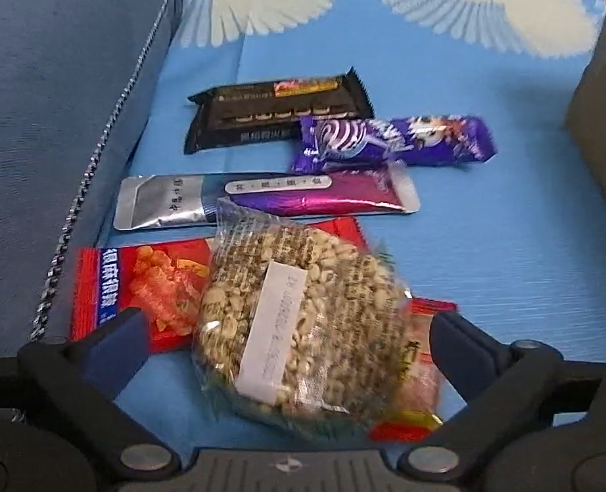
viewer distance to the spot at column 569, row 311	0.225 metres
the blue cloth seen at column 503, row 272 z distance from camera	0.240 metres
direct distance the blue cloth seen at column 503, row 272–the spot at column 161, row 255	0.173 metres
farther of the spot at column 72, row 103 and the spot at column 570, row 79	the spot at column 570, row 79
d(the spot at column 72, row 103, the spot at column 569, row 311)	0.265 metres
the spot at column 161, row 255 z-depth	0.228 metres
